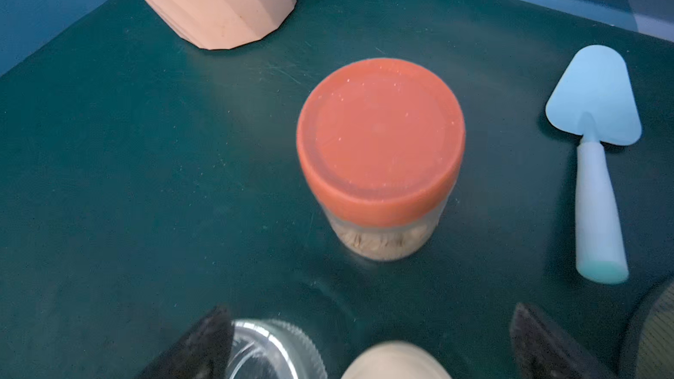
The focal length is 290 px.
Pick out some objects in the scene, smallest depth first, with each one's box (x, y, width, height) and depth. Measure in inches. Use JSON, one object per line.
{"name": "jar with orange lid", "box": [296, 59, 169, 202], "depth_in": 5.1}
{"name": "light blue trowel", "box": [546, 45, 96, 239], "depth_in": 10.3}

